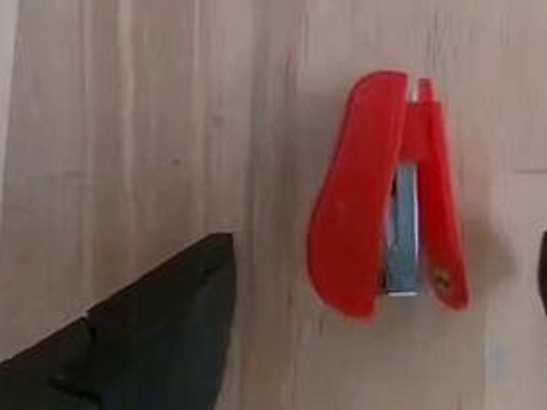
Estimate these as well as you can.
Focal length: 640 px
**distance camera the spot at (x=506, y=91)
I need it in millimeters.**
113

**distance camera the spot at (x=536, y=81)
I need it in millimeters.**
112

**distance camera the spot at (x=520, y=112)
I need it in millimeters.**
113

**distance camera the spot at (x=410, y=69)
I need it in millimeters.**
114

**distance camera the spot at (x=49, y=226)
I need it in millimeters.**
117

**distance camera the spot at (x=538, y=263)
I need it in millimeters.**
112

